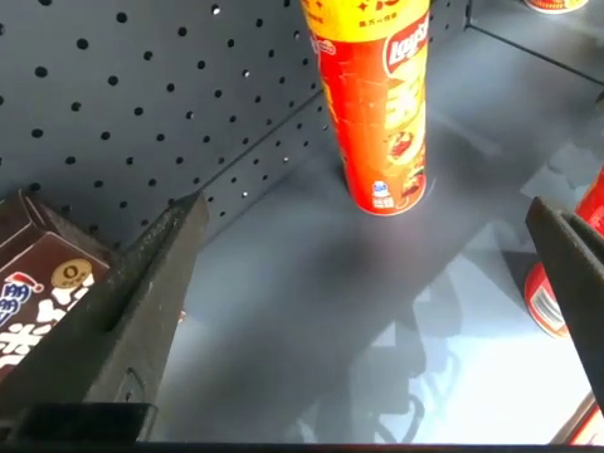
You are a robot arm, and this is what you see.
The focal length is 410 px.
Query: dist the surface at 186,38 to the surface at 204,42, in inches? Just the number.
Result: 0.5
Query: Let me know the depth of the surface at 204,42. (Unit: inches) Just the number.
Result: 10.4
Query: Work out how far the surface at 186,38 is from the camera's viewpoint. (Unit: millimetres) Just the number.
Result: 256
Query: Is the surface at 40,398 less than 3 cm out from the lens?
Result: No.
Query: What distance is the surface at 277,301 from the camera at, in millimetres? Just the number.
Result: 326
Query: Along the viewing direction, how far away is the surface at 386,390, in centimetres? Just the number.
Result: 27.4
